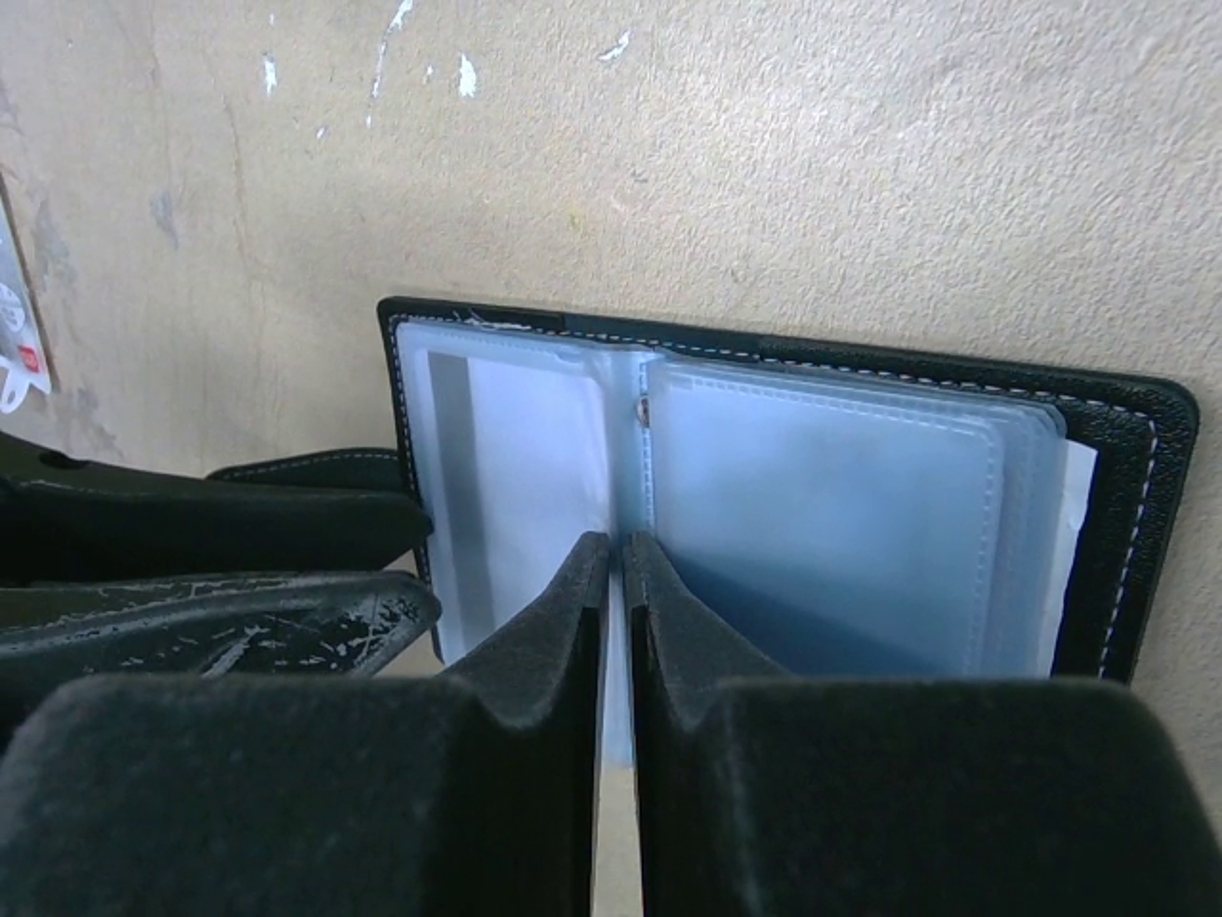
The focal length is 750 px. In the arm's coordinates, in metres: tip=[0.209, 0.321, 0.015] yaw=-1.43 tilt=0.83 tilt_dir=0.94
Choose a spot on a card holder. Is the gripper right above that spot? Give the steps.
Card holder: pixel (1138, 421)
Where the gripper would land: (640, 535)
Error right in the image ≈ 0.079 m
Error up in the image ≈ 0.040 m
Image right, in the arm's axes = (cos(yaw), sin(yaw)) = (cos(-1.43), sin(-1.43)) = (0.140, -0.990)
Image up, in the arm's axes = (-sin(yaw), cos(yaw)) = (0.990, 0.140)
Move = error right × image right + error up × image up = 0.079 × (0.140, -0.990) + 0.040 × (0.990, 0.140) = (0.051, -0.073) m
Goal = tip + move = (0.209, 0.321) + (0.051, -0.073) = (0.260, 0.248) m
Distance to move = √(0.051² + (-0.073)²) = 0.089 m
Lined up (within 0.02 m)? 0.089 ≥ 0.02, so no
